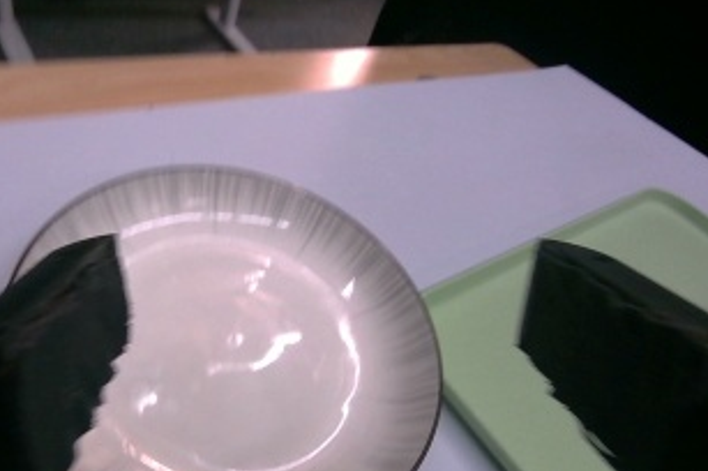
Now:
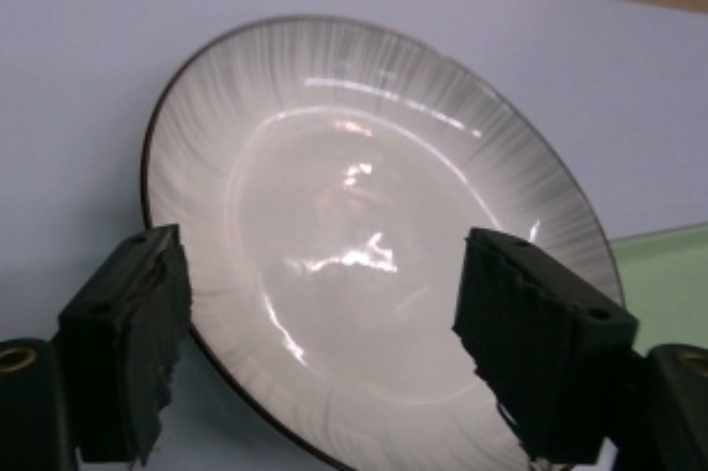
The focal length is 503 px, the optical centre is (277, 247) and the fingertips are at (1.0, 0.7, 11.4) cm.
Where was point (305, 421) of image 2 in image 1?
out of view
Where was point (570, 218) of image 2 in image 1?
[386, 278]
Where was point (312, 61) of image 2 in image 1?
[149, 207]
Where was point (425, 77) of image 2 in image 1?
[247, 196]
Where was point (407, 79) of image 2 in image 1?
[233, 201]
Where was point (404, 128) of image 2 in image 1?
[242, 238]
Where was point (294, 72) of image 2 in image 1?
[135, 220]
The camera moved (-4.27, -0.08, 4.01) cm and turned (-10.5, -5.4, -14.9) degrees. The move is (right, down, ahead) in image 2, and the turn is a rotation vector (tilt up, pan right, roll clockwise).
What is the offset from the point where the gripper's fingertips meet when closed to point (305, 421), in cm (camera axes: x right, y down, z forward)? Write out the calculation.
Match in image 1: out of view, so can't triangulate
Depth by eye ≈ 15.0 cm
Right of the camera = (x − centre x) × depth ÷ focal length = (305 − 277) × 15.0 ÷ 503 = 0.8 cm
Down from the camera = (y − centre y) × depth ÷ focal length = (421 − 247) × 15.0 ÷ 503 = 5.2 cm
From the fingertips = (right, down, depth) − fingertips = (0.8, 5.2, 15.0) − (1.0, 0.7, 11.4) = (-0.2, 4.5, 3.6) cm
Between the fingers? no
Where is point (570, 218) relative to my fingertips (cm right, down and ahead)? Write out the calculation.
Match in image 1: (386, 278)
Lens distortion: small
Without the rotation = (386, 278) rotated by (10.5, 5.4, 14.9) degrees = (436, 220)
Shift in x = 436 − 570 = -134 px
Pixels from centre = 436 − 277 = 159 px
Depth = (focal length × move right − pixels from centre × move ahead) ÷ shift = (503 × (-4.27) − 159 × 4.01) ÷ (-134) = (-2147.81 − 637.59) ÷ (-134) = -2785.4 ÷ (-134) = 20.8 cm
Right of the camera ≈ 12.3 cm
Down from the camera ≈ -1.2 cm
From the fingertips = (right, down, depth) − fingertips = (12.3, -1.2, 20.8) − (1.0, 0.7, 11.4) = (11.3, -1.9, 9.4) cm
Between the fingers? no
